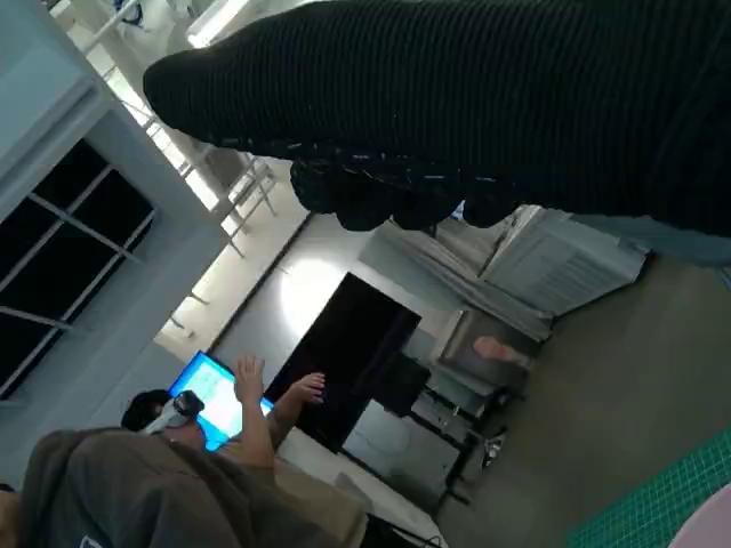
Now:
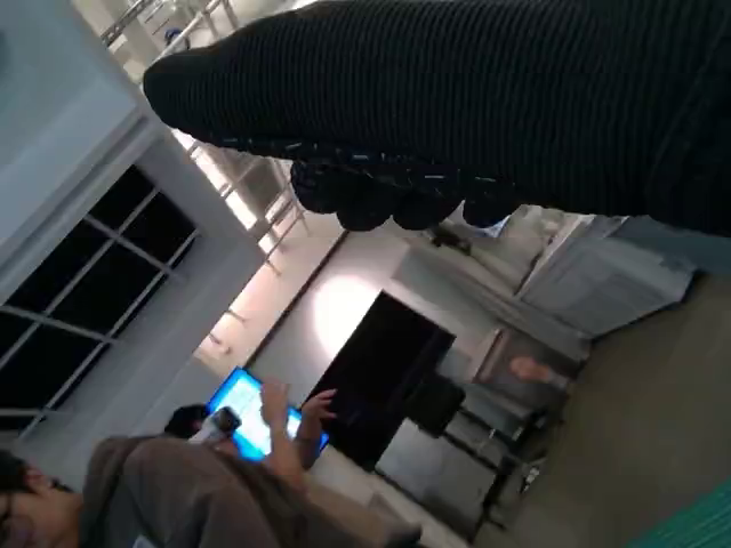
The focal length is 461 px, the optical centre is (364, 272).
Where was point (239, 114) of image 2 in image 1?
on the gripper
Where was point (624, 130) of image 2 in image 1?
on the gripper
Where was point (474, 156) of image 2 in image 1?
on the gripper
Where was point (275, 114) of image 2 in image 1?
on the gripper
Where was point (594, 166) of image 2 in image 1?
on the gripper
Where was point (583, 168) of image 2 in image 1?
on the gripper
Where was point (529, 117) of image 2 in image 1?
on the gripper
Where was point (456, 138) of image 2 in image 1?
on the gripper
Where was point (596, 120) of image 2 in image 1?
on the gripper
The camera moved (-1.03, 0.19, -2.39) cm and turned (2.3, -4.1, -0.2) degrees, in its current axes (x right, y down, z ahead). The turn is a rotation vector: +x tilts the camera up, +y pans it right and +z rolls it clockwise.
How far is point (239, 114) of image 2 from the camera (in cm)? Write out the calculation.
In image 1: it moves with the camera, so can't triangulate
Depth ≈ 7.7 cm
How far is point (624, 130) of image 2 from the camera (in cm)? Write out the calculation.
In image 1: it moves with the camera, so can't triangulate
Depth ≈ 5.6 cm
